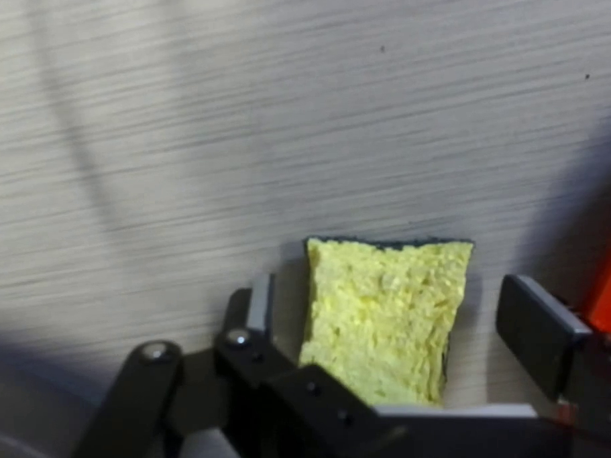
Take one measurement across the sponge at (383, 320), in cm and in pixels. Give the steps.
Actual span ≈ 4.7 cm
Endpoints: (306, 316), (453, 324)
Apparent span = sqrt((453 - 306)^2 + (324 - 316)^2) = 147 px
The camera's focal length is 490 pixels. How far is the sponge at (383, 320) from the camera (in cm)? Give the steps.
Distance from the camera = focal length * actual span / apparent span = 490 * 4.7 / 147 = 15.7 cm
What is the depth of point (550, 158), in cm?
15.4
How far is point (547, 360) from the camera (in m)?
0.136
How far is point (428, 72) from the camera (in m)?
0.144
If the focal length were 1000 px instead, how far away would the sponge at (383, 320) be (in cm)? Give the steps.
Distance from the camera = focal length * actual span / apparent span = 1000 * 4.7 / 147 = 32.0 cm
